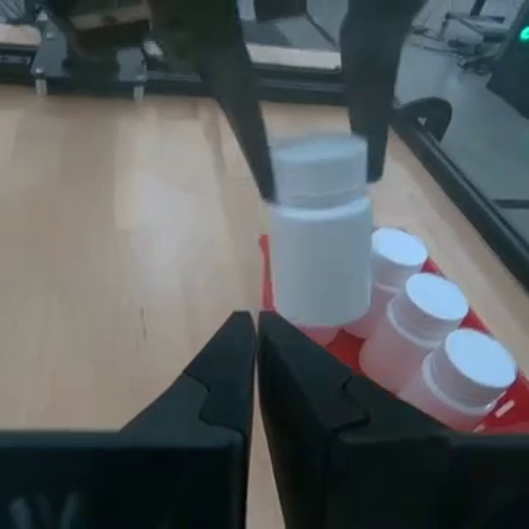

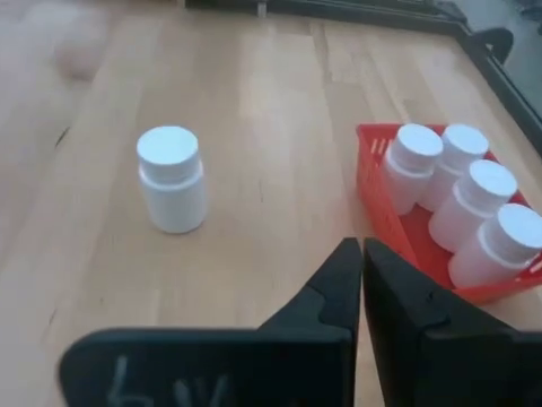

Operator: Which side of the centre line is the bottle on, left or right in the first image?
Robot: right
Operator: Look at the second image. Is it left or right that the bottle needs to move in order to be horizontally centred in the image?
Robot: right
